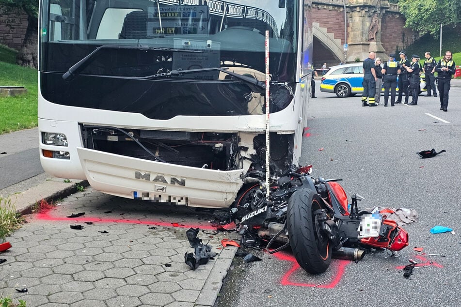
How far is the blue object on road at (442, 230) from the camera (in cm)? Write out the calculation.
Endpoints: (429, 231), (452, 228)
True span ~ 22.8 cm
Apparent span = sqrt((452 - 429)**2 + (231 - 228)**2) = 23 px
Focal length ~ 540 px
Distance = focal length * true span / apparent span = 540 * 22.8 / 23 = 535.3 cm
